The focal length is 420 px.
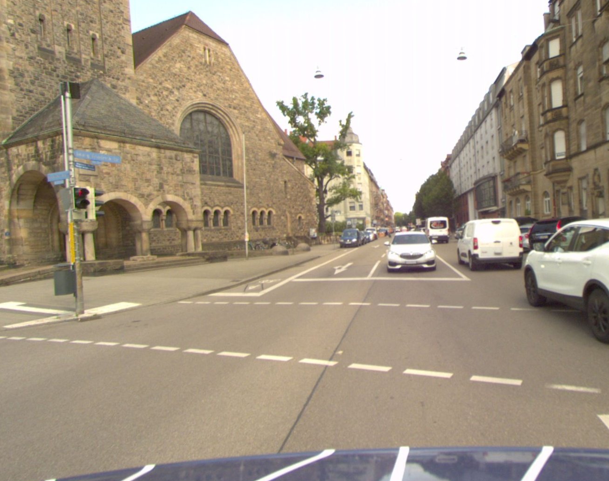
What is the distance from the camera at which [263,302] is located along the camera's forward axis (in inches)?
475

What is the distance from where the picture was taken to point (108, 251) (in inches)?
1155

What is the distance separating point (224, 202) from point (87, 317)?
26337 mm

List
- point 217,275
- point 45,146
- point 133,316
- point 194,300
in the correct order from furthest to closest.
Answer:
point 45,146 → point 217,275 → point 194,300 → point 133,316

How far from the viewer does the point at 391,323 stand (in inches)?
297

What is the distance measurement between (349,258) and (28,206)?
1684 cm

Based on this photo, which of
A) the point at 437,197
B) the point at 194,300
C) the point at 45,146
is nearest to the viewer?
the point at 194,300

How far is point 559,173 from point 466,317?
24881 mm

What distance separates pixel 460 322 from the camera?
7006mm

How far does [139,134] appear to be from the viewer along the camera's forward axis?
82.0 feet

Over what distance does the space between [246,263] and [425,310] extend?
18050 millimetres

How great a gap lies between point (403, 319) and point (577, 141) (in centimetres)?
2437

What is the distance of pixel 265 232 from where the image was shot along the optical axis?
138 feet

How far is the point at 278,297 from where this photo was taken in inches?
493

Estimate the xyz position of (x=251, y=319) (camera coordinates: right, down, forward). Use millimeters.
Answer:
(-1009, 1693, 9646)

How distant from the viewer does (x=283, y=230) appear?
43830 millimetres

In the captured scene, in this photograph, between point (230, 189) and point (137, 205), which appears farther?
point (230, 189)

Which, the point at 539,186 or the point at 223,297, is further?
the point at 539,186

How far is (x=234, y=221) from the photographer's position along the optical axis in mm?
39129

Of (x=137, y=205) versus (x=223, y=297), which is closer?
(x=223, y=297)

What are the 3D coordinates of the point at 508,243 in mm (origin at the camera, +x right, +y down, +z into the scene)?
(6596, 127, 12636)

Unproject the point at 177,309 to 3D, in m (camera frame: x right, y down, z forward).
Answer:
(-3.21, 1.84, 12.56)

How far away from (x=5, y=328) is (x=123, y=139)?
14019mm
